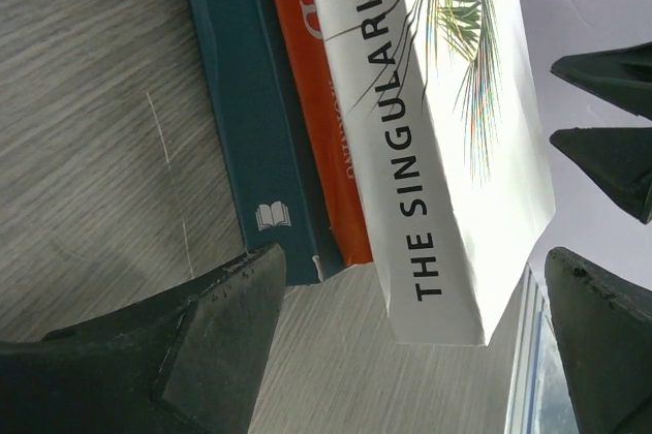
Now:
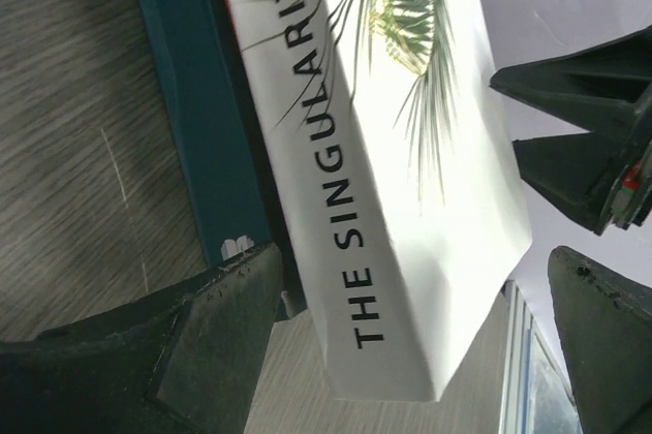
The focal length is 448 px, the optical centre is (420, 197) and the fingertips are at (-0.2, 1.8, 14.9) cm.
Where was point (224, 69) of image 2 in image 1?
[267, 44]
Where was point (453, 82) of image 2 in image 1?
[496, 66]
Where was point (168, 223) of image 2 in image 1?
[207, 187]
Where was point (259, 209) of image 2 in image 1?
[295, 179]
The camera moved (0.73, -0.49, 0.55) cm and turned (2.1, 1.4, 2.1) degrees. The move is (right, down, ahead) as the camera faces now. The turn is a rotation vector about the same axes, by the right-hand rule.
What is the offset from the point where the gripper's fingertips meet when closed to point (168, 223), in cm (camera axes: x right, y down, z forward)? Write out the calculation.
Match in image 1: (207, 187)
Lens distortion: small
Corrected for the turn = (207, 187) rotated by (-2.1, -1.4, -2.1) degrees = (193, 212)
Parallax in x = 193 - 168 = 25 px
Pixels from centre = 193 - 420 = -227 px
Depth = (focal length · move right - pixels from centre · move ahead) / parallax = (448 · 0.73 - (-227) · 0.55) / 25 = (327.04 - (-124.85)) / 25 = 451.89 / 25 = 18.1 cm
Right of the camera = (x - centre x) · depth / focal length = (168 - 420) · 18.1 / 448 = -10.2 cm
Down from the camera = (y - centre y) · depth / focal length = (223 - 197) · 18.1 / 448 = 1.1 cm
From the fingertips = (right, down, depth) - fingertips = (-10.2, 1.1, 18.1) - (-0.2, 1.8, 14.9) = (-10.0, -0.7, 3.2) cm
Between the fingers? no
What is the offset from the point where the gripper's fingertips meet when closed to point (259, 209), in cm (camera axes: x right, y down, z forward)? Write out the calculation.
Match in image 1: (295, 179)
Lens distortion: small
Corrected for the turn = (295, 179) rotated by (-2.1, -1.4, -2.1) degrees = (283, 200)
Parallax in x = 283 - 259 = 24 px
Pixels from centre = 283 - 420 = -137 px
Depth = (focal length · move right - pixels from centre · move ahead) / parallax = (448 · 0.73 - (-137) · 0.55) / 24 = (327.04 - (-75.35)) / 24 = 402.39 / 24 = 16.8 cm
Right of the camera = (x - centre x) · depth / focal length = (259 - 420) · 16.8 / 448 = -6.0 cm
Down from the camera = (y - centre y) · depth / focal length = (209 - 197) · 16.8 / 448 = 0.5 cm
From the fingertips = (right, down, depth) - fingertips = (-6.0, 0.5, 16.8) - (-0.2, 1.8, 14.9) = (-5.8, -1.3, 1.9) cm
Between the fingers? no
